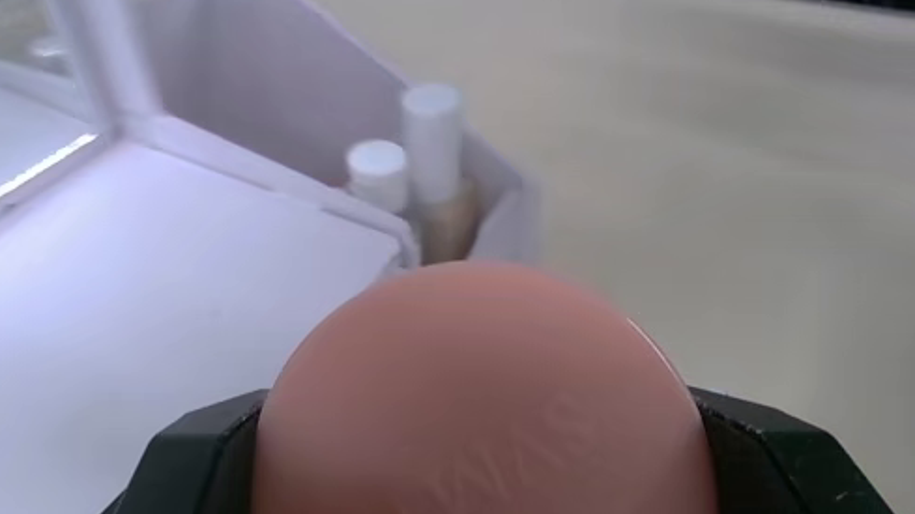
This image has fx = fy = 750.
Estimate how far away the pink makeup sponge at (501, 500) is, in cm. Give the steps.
Physical span ~ 5.1 cm
Edges: (253, 500), (715, 500)
Span in pixels = 715 - 253 = 462 px
Depth = focal length * physical span / span in pixels = 750 * 5.1 / 462 = 8.3 cm
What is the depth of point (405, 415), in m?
0.079
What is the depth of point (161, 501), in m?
0.067
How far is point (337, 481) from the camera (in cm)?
7.8
